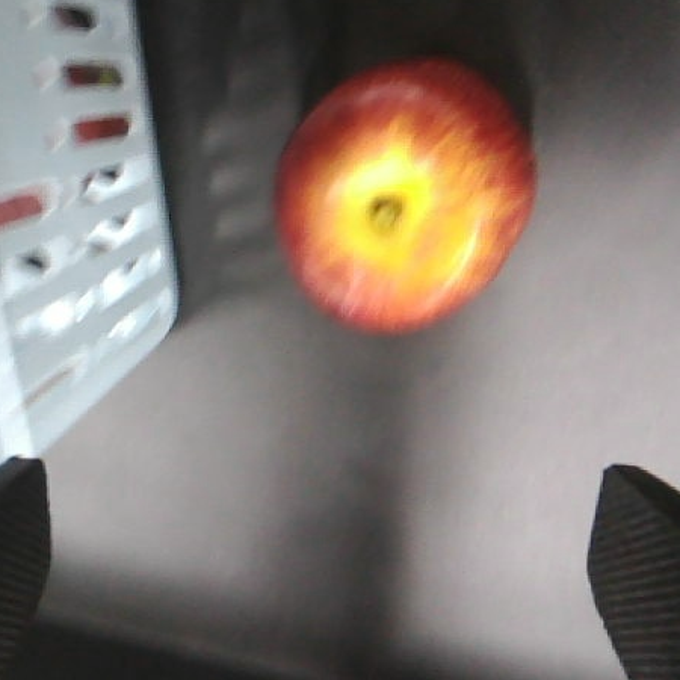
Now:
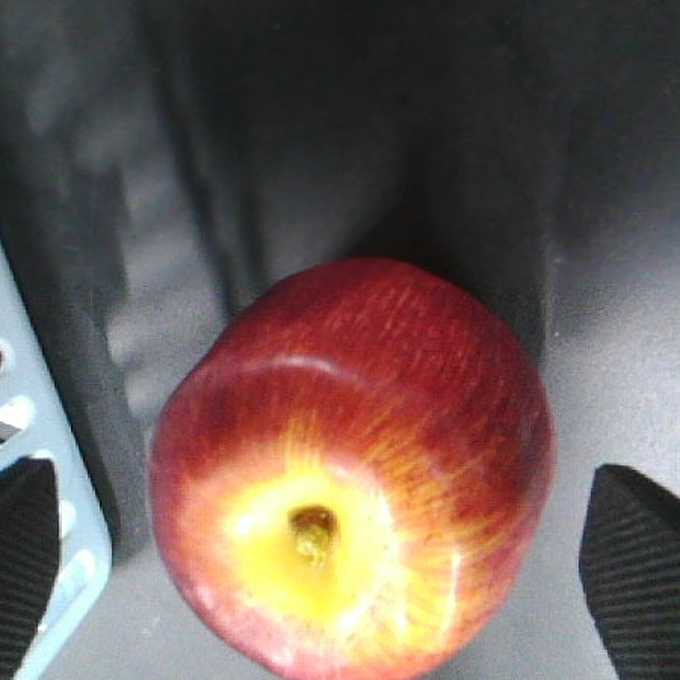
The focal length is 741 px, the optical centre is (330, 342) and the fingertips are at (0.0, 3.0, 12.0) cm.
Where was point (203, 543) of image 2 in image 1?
[321, 202]
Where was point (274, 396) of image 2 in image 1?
[384, 106]
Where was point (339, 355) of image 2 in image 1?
[427, 85]
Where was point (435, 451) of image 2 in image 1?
[481, 142]
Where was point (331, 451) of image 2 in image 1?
[417, 139]
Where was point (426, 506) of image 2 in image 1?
[471, 174]
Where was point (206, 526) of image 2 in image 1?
[326, 189]
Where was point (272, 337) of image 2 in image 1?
[381, 77]
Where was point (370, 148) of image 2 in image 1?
out of view
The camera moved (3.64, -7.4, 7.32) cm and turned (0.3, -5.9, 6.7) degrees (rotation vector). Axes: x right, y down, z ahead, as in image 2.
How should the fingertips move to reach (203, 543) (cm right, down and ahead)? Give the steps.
Match in image 1: (321, 202)
Lens distortion: small
Without the rotation = (321, 202) rotated by (-0.3, 5.9, -6.7) degrees = (381, 203)
Shift in y = 203 - 543 = -340 px
Pixels from centre = 203 - 342 = -139 px
Depth = (focal length · move down - pixels from centre · move ahead) / shift = (741 · (-7.4) - (-139) · 7.32) / (-340) = (-5483.4 - (-1017.48)) / (-340) = -4465.92 / (-340) = 13.1 cm
Right of the camera = (x - centre x) · depth / focal length = (203 - 330) · 13.1 / 741 = -2.2 cm
Down from the camera = (y - centre y) · depth / focal length = (543 - 342) · 13.1 / 741 = 3.6 cm
Offset = (right, down, depth) - fingertips = (-2.2, 3.6, 13.1) - (0.0, 3.0, 12.0) = (-2.2, 0.6, 1.1) cm
Between the fingers? maybe
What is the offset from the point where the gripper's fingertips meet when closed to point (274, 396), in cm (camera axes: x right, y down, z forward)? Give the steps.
Match in image 1: (384, 106)
Lens distortion: small
Without the rotation = (384, 106) rotated by (-0.3, 5.9, -6.7) degrees = (433, 98)
Shift in y = 98 - 396 = -298 px
Pixels from centre = 98 - 342 = -244 px
Depth = (focal length · move down - pixels from centre · move ahead) / shift = (741 · (-7.4) - (-244) · 7.32) / (-298) = (-5483.4 - (-1786.08)) / (-298) = -3697.32 / (-298) = 12.4 cm
Right of the camera = (x - centre x) · depth / focal length = (274 - 330) · 12.4 / 741 = -0.9 cm
Down from the camera = (y - centre y) · depth / focal length = (396 - 342) · 12.4 / 741 = 0.9 cm
Offset = (right, down, depth) - fingertips = (-0.9, 0.9, 12.4) - (0.0, 3.0, 12.0) = (-0.9, -2.1, 0.4) cm
Between the fingers? no
